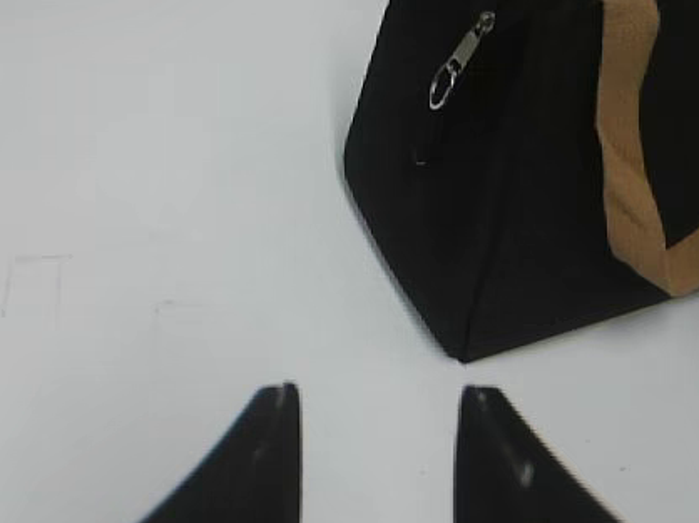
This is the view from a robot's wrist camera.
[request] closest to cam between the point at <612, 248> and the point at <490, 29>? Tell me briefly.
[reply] The nearer one is the point at <490, 29>.
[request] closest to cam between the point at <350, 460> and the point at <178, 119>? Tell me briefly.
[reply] The nearer one is the point at <350, 460>.
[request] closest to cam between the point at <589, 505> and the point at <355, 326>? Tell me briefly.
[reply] The nearer one is the point at <589, 505>.
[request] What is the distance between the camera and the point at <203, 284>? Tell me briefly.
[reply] That's 42.3 centimeters.
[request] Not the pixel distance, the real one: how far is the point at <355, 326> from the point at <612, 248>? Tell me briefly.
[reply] I get 13.1 centimeters.
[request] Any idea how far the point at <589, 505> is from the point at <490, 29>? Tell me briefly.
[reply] They're about 24.4 centimeters apart.
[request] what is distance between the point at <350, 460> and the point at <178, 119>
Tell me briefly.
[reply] Roughly 23.9 centimeters.
